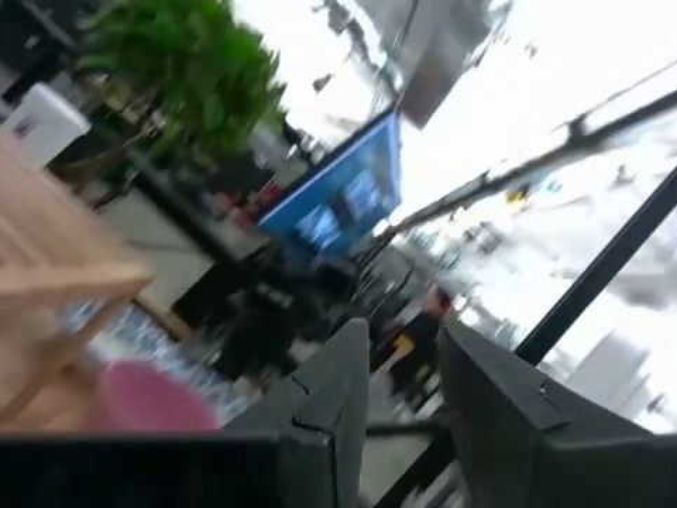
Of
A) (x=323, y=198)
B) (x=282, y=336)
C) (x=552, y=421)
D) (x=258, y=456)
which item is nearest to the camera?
(x=258, y=456)

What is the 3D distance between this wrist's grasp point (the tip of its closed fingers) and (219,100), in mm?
457

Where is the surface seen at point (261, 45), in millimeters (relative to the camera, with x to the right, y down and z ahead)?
(-79, -216, 479)

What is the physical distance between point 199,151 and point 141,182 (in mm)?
740

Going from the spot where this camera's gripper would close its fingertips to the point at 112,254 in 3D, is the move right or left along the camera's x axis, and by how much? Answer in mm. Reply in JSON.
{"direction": "left", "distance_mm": 195}

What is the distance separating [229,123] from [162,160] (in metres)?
0.843

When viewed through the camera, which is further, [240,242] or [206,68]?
[240,242]

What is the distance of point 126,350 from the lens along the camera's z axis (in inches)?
24.88

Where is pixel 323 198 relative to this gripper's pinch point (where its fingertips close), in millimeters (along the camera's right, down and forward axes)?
(-52, -159, 1043)

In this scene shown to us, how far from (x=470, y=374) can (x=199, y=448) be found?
0.187ft

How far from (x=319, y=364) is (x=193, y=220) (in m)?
1.155

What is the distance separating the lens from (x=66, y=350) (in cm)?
39.2

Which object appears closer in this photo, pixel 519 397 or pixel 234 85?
pixel 519 397

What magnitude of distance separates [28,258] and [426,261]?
4.319 metres

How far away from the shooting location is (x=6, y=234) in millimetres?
261

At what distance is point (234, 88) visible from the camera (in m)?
0.497

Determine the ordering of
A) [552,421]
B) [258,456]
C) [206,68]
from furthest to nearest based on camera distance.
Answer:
1. [206,68]
2. [552,421]
3. [258,456]

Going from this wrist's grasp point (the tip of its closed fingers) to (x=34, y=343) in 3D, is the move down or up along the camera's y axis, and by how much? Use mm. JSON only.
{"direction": "down", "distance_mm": 76}

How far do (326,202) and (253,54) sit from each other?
2.319 feet

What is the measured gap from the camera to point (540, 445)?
2.22 inches

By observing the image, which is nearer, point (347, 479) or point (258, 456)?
point (258, 456)

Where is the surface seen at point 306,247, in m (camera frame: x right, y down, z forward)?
(-0.087, -0.017, 1.288)

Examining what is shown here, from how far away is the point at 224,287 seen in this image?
1.161m

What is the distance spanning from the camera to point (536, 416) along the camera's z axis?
6.0cm

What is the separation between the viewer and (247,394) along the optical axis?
787mm

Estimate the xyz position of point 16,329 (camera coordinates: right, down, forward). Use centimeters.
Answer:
(-34.1, 8.0, 49.8)

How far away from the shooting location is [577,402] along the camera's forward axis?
6.4 centimetres
